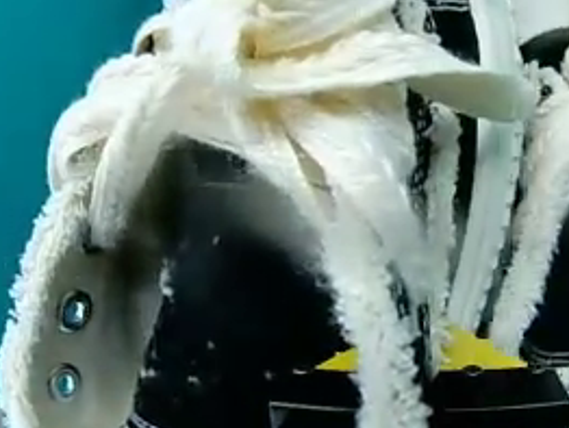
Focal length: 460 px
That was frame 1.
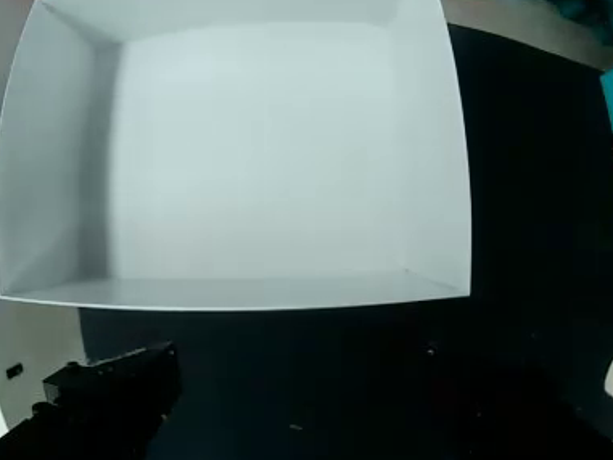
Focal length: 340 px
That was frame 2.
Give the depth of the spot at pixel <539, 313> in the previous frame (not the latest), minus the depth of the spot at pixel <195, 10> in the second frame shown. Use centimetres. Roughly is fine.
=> -18
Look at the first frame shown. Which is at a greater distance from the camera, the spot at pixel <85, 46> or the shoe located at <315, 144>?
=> spot at pixel <85, 46>
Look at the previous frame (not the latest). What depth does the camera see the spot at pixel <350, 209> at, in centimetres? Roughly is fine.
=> 9
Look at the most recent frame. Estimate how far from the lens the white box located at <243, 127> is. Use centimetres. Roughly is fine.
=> 34
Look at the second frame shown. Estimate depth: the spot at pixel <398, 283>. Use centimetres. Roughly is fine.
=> 28
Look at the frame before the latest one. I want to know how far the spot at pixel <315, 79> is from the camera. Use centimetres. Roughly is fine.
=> 9
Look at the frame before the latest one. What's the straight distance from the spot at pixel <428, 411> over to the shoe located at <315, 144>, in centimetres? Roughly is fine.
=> 6
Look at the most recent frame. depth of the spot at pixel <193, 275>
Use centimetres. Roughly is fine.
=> 34
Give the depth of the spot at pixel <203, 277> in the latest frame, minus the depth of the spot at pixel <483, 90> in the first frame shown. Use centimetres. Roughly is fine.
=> 25
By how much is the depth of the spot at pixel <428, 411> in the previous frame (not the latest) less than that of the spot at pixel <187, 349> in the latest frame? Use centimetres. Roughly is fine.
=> 27
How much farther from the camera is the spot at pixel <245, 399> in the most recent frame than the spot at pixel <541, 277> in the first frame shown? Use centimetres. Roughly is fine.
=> 23
